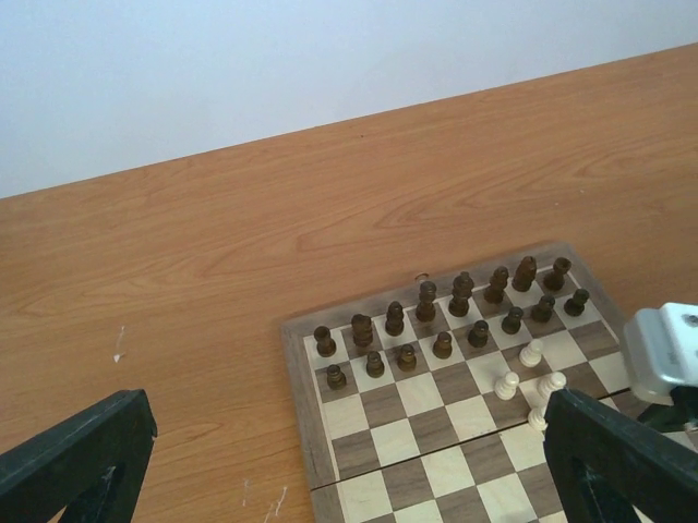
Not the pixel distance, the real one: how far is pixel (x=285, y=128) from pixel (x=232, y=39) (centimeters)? around 13.1cm
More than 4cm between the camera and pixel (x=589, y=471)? yep
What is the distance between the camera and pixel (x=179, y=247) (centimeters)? around 48.5cm
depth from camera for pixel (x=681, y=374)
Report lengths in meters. around 0.190m
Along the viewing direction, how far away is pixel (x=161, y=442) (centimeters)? around 36.0cm
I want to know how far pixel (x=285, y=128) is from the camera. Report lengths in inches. around 22.8in
